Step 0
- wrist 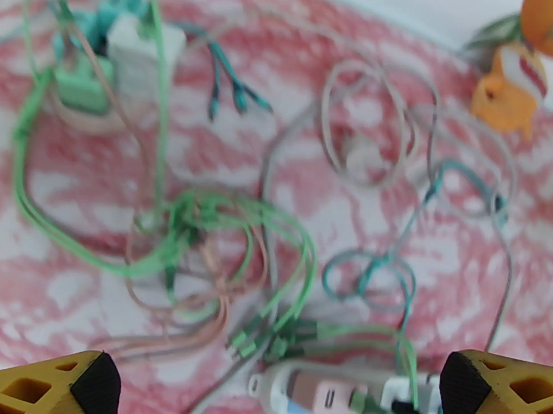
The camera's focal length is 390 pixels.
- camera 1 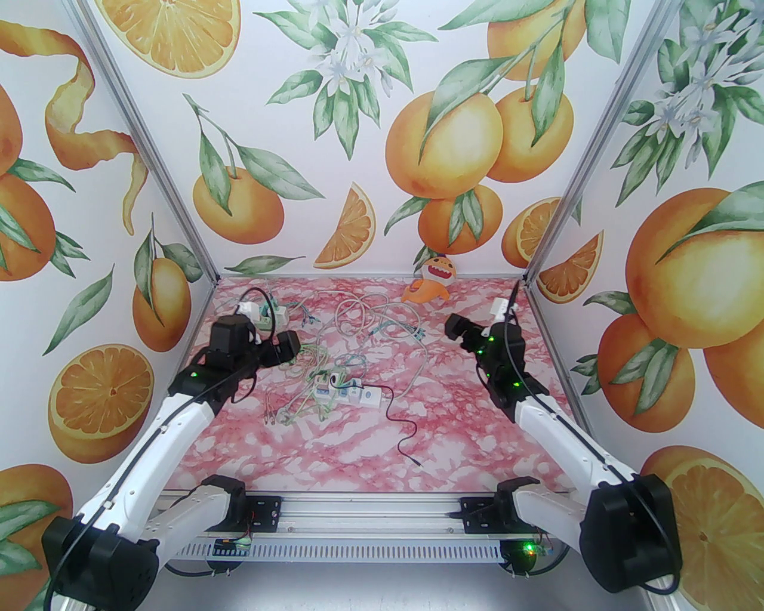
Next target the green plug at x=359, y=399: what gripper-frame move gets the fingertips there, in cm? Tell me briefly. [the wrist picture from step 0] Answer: I'd say 6.1cm to the right, 13.6cm down and 6.6cm forward.
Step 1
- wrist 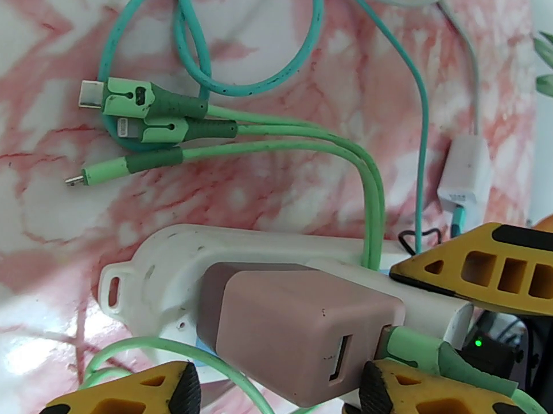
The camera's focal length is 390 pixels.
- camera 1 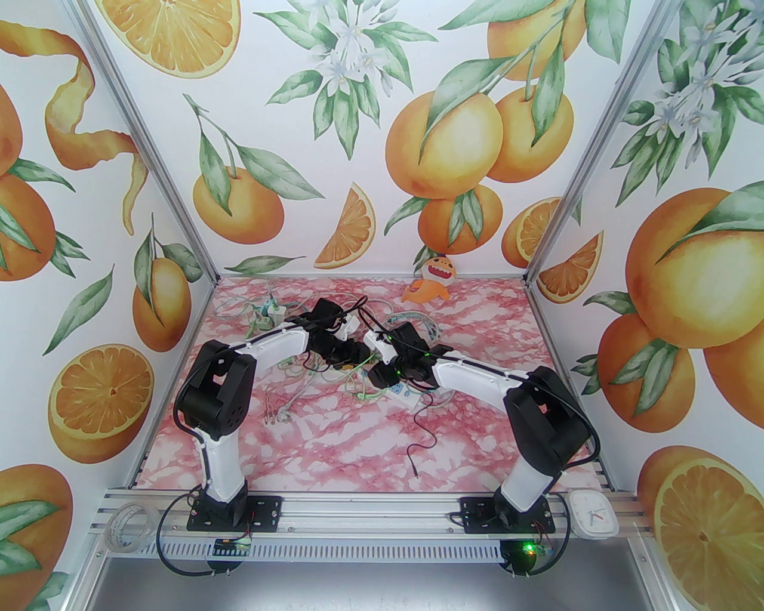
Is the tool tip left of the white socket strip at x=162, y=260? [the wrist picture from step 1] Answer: no
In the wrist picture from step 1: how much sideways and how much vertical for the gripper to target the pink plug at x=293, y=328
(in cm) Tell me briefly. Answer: 0.9cm to the right and 2.0cm up to line up with the pink plug at x=293, y=328.
